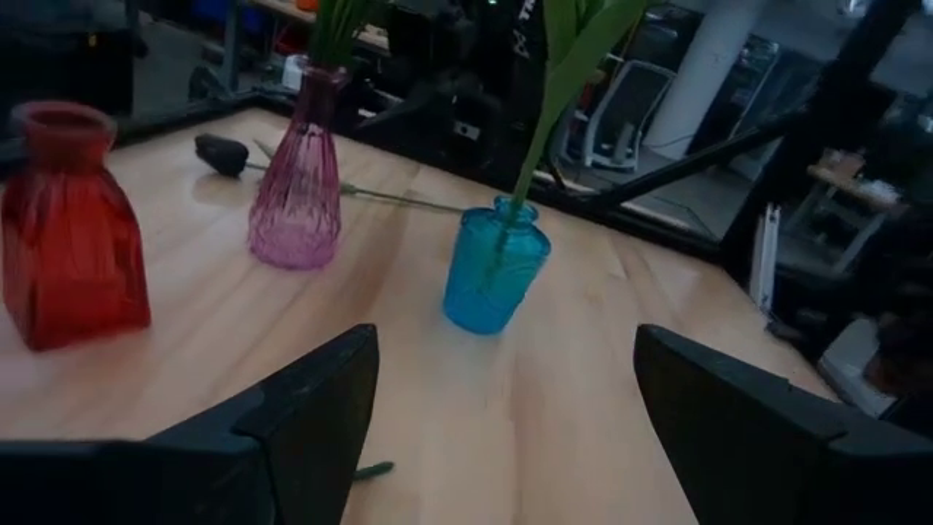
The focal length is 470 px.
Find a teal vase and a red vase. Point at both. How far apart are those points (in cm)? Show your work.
Teal vase: pixel (496, 269), depth ≈ 33.4 cm
Red vase: pixel (72, 219), depth ≈ 21.7 cm
Offset across the image ≈ 20.5 cm
Depth offset = 33.4 − 21.7 = 11.7 cm
Distance = √(offset across the image² + depth offset²) = √(20.5² + 11.7²) = 23.6 cm
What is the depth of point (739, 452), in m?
0.072
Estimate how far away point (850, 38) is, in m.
0.557
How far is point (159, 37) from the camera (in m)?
3.672
